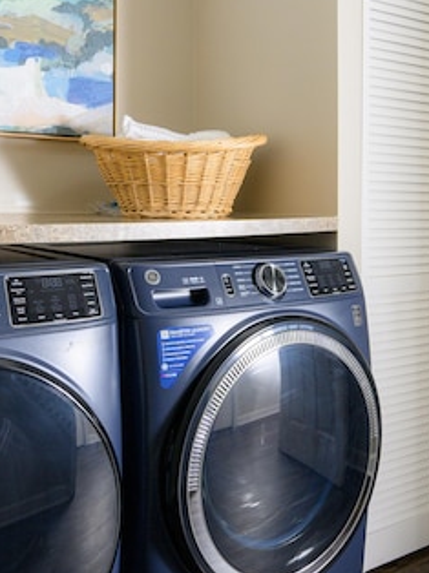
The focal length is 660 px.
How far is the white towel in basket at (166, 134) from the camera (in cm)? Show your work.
Opposite edges: (121, 121), (228, 138)
Real span ≈ 28.7 cm
Apparent span = √((228 - 121)² + (138 - 121)²) = 108 px
Distance = focal length × real span / apparent span = 660 × 28.7 / 108 = 175.4 cm
